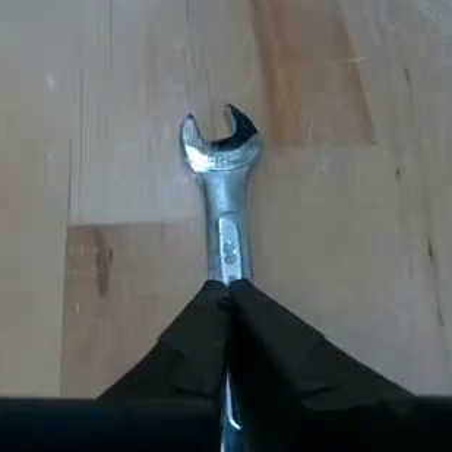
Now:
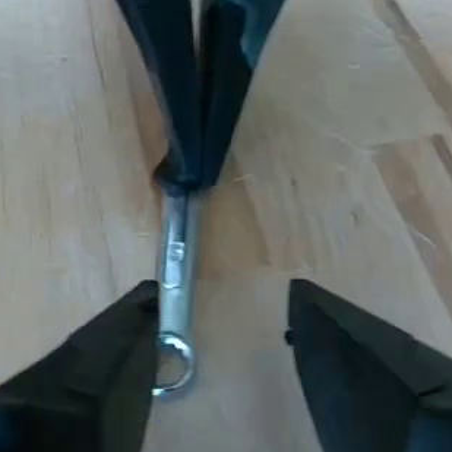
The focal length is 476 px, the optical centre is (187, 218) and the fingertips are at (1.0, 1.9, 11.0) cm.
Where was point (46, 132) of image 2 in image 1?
out of view
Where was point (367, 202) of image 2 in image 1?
out of view
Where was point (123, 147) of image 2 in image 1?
[234, 15]
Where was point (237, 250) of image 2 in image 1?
[340, 126]
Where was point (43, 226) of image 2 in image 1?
[146, 75]
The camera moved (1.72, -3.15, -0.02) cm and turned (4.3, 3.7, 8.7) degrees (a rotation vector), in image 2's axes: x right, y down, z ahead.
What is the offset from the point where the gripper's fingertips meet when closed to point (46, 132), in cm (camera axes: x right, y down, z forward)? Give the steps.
Match in image 1: out of view, so can't triangulate
Estimated depth ≈ 16.2 cm
Right of the camera = (x - centre x) · depth / focal length = (46 - 187) · 16.2 / 476 = -4.8 cm
Down from the camera = (y - centre y) · depth / focal length = (132 - 218) · 16.2 / 476 = -2.9 cm
From the fingertips = (right, down, depth) - fingertips = (-4.8, -2.9, 16.2) - (1.0, 1.9, 11.0) = (-5.8, -4.8, 5.2) cm
Would the fingertips close on that exact spot? no
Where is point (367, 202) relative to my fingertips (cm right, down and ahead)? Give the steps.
Match in image 1: out of view, so can't triangulate
Estimated depth ≈ 14.9 cm
Right of the camera = (x - centre x) · depth / focal length = (367 - 187) · 14.9 / 476 = 5.6 cm
Down from the camera = (y - centre y) · depth / focal length = (202 - 218) · 14.9 / 476 = -0.5 cm
From the fingertips = (right, down, depth) - fingertips = (5.6, -0.5, 14.9) - (1.0, 1.9, 11.0) = (4.6, -2.4, 3.9) cm
Would the fingertips close on that exact spot? no
